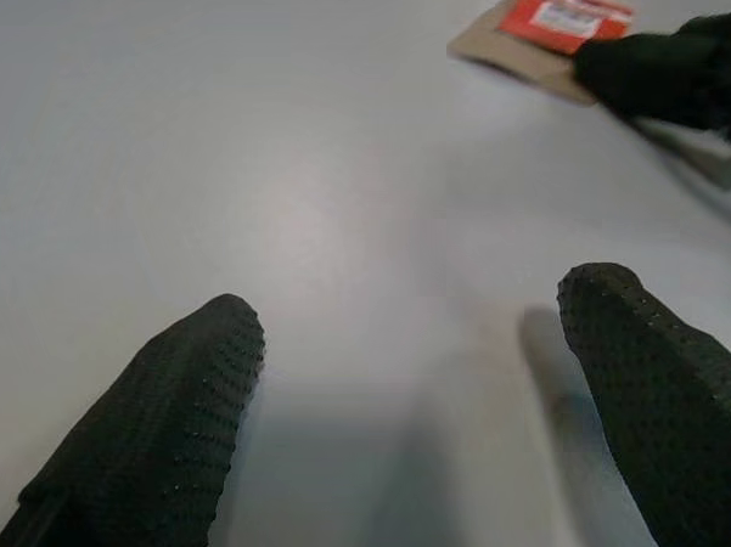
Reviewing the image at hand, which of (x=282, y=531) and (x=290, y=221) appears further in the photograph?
(x=290, y=221)

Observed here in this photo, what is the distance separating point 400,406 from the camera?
104 millimetres

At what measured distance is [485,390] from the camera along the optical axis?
0.352 ft

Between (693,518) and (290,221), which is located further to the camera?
(290,221)

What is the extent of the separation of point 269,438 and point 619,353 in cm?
6.6

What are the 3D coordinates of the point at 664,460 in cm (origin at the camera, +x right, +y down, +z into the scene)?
(4.2, 2.6, 6.8)

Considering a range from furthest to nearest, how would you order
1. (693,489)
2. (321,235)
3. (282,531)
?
(321,235)
(282,531)
(693,489)

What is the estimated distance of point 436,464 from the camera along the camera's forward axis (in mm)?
97

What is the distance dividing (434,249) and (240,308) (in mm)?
59

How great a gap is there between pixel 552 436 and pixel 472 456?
18mm

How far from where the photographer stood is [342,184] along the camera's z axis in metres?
0.144

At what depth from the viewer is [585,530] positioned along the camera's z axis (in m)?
0.090

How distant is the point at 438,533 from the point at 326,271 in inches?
2.51

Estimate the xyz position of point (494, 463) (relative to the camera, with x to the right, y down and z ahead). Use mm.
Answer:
(26, 38, 98)

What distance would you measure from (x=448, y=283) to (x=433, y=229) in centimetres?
1.9

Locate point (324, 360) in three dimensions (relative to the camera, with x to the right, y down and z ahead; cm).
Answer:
(-0.9, 1.9, 10.9)

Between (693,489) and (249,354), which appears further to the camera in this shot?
(249,354)

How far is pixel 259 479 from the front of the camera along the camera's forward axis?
9.2 centimetres

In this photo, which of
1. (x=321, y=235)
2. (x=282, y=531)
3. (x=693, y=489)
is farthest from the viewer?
(x=321, y=235)

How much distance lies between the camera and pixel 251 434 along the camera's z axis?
9.7 centimetres

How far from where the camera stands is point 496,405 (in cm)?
10.5

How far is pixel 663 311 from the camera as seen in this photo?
7.5 centimetres

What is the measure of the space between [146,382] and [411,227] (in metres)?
0.085
